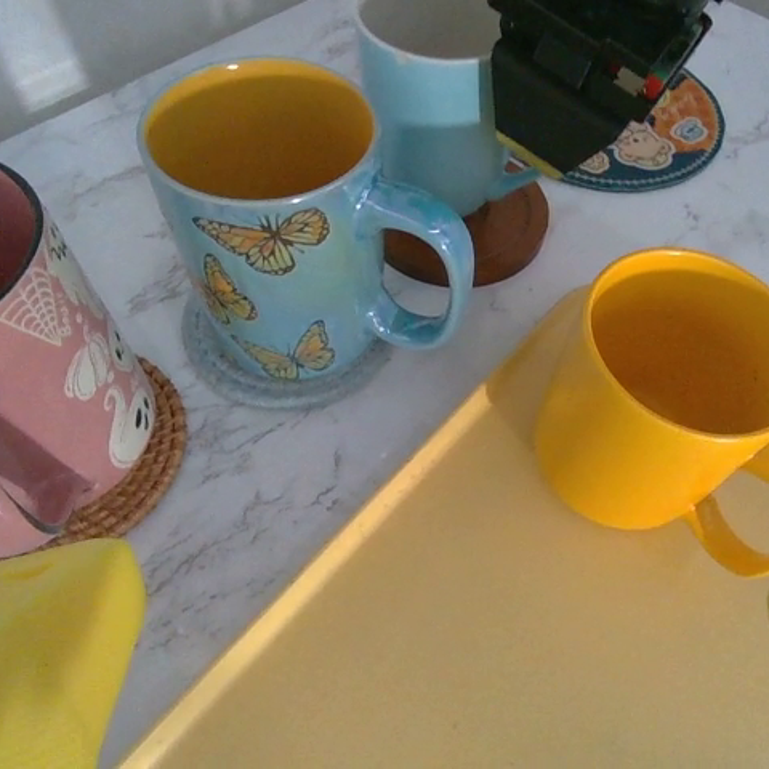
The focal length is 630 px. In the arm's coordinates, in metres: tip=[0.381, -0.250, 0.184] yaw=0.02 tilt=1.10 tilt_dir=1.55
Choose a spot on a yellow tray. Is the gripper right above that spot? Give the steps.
Yellow tray: at (422, 641)
Where the gripper would land: (422, 706)
Error right in the image ≈ -0.002 m
Error up in the image ≈ 0.023 m
Image right, in the arm's axes = (cos(yaw), sin(yaw)) = (cos(0.02), sin(0.02)) = (1.000, 0.020)
Image up, in the arm's axes = (-sin(yaw), cos(yaw)) = (-0.020, 1.000)
Move = error right × image right + error up × image up = -0.002 × (1.000, 0.020) + 0.023 × (-0.020, 1.000) = (-0.002, 0.023) m
Goal = tip + move = (0.381, -0.250) + (-0.002, 0.023) = (0.379, -0.227) m
Length of the move = √((-0.002)² + 0.023²) = 0.023 m
Lined up (within 0.02 m)? 0.023 ≥ 0.02, so no
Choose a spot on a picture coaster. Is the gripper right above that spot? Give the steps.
Picture coaster: at (664, 132)
Where the gripper would land: (422, 706)
Error right in the image ≈ 0.154 m
Error up in the image ≈ 0.360 m
Image right, in the arm's axes = (cos(yaw), sin(yaw)) = (cos(0.02), sin(0.02)) = (1.000, 0.020)
Image up, in the arm's axes = (-sin(yaw), cos(yaw)) = (-0.020, 1.000)
Move = error right × image right + error up × image up = 0.154 × (1.000, 0.020) + 0.360 × (-0.020, 1.000) = (0.147, 0.363) m
Goal = tip + move = (0.381, -0.250) + (0.147, 0.363) = (0.528, 0.113) m
Length of the move = √(0.147² + 0.363²) = 0.392 m
Lined up (within 0.02 m)? 0.392 ≥ 0.02, so no
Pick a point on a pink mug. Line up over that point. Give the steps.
Pink mug: at (4, 337)
Where the gripper would land: (422, 706)
Error right in the image ≈ -0.126 m
Error up in the image ≈ 0.080 m
Image right, in the arm's axes = (cos(yaw), sin(yaw)) = (cos(0.02), sin(0.02)) = (1.000, 0.020)
Image up, in the arm's axes = (-sin(yaw), cos(yaw)) = (-0.020, 1.000)
Move = error right × image right + error up × image up = -0.126 × (1.000, 0.020) + 0.080 × (-0.020, 1.000) = (-0.128, 0.077) m
Goal = tip + move = (0.381, -0.250) + (-0.128, 0.077) = (0.253, -0.173) m
Length of the move = √((-0.128)² + 0.077²) = 0.149 m
Already lined up (within 0.02 m)? 0.149 ≥ 0.02, so no
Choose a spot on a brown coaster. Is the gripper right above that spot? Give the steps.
Brown coaster: at (492, 244)
Where the gripper would land: (422, 706)
Error right in the image ≈ 0.031 m
Error up in the image ≈ 0.235 m
Image right, in the arm's axes = (cos(yaw), sin(yaw)) = (cos(0.02), sin(0.02)) = (1.000, 0.020)
Image up, in the arm's axes = (-sin(yaw), cos(yaw)) = (-0.020, 1.000)
Move = error right × image right + error up × image up = 0.031 × (1.000, 0.020) + 0.235 × (-0.020, 1.000) = (0.026, 0.236) m
Goal = tip + move = (0.381, -0.250) + (0.026, 0.236) = (0.407, -0.014) m
Length of the move = √(0.026² + 0.236²) = 0.237 m
Lined up (within 0.02 m)? 0.237 ≥ 0.02, so no
